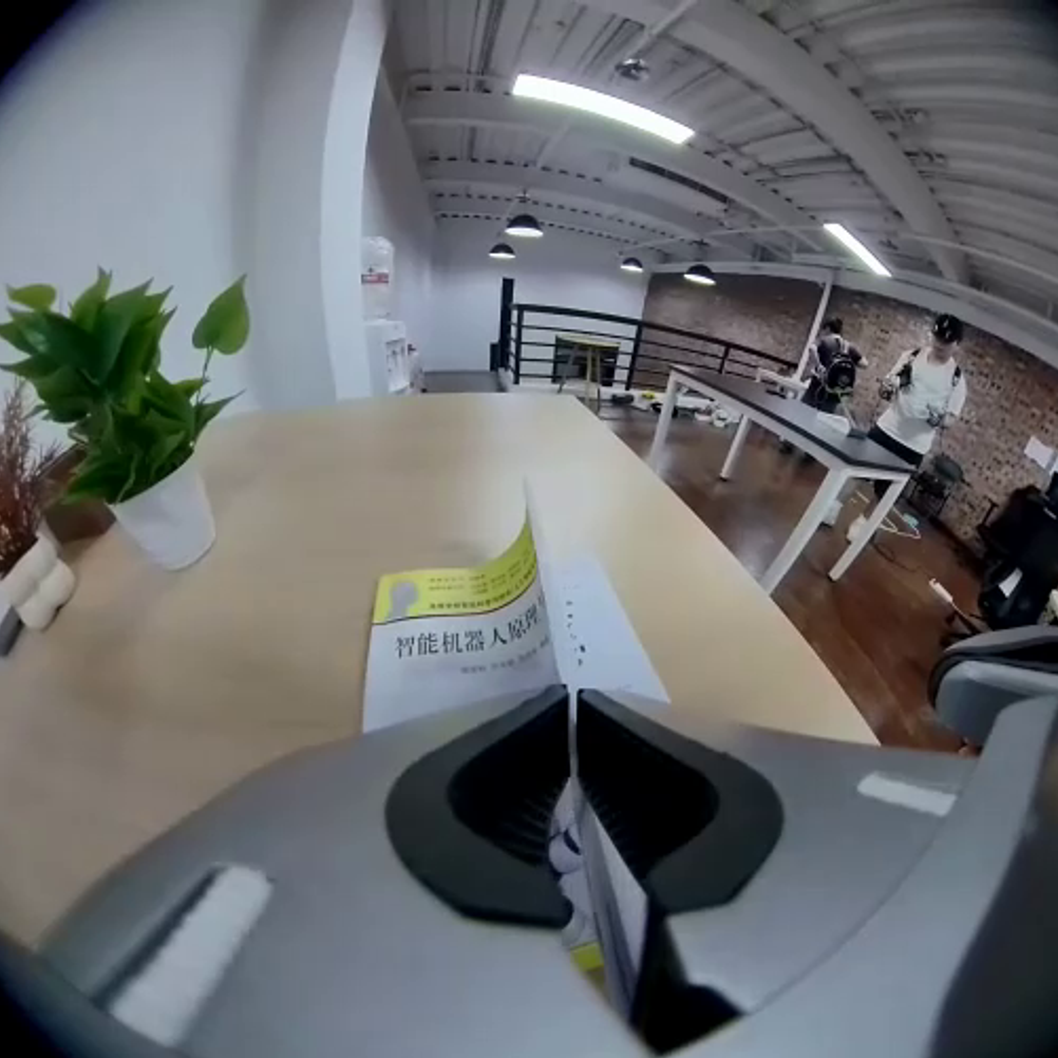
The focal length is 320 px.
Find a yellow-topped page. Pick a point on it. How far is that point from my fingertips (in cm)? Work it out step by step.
Where the fingertips would meet: at (589, 681), depth ≈ 11.0 cm
Yellow-topped page: at (446, 626), depth ≈ 20.7 cm
Forward = object depth − fingertip depth = 20.7 − 11.0 = 9.7 cm
Right of the fingertips ≈ -9.2 cm
Down from the fingertips ≈ 0.9 cm
Distance = √(forward² + right² + down²) = √(9.7² + (-9.2)² + 0.9²) = 13.4 cm
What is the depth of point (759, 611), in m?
0.27
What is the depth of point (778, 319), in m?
3.91
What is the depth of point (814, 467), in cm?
300.1
